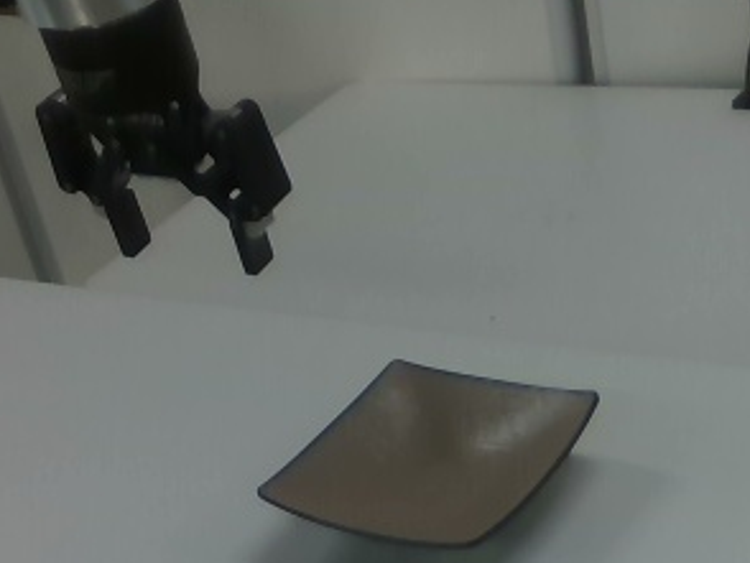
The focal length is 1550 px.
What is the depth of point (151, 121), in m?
0.85
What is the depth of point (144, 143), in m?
0.85
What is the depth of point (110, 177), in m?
0.89
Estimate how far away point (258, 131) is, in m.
0.84
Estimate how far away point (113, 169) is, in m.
0.88
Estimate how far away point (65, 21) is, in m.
0.79
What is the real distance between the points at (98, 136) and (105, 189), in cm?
3.7
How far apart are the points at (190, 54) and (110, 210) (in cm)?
12.5
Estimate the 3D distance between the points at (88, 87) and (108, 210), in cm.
11.3
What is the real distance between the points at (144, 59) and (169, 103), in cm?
2.9
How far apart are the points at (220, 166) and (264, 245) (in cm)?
5.1
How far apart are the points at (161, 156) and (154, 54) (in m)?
0.06
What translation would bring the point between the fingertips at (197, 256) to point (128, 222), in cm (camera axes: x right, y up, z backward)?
-4.3, 2.1, -0.7
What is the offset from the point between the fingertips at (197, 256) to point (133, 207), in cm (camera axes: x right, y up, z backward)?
-4.0, 3.0, -0.9
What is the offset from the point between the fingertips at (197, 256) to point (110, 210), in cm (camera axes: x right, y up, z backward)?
-5.0, 2.6, 0.7
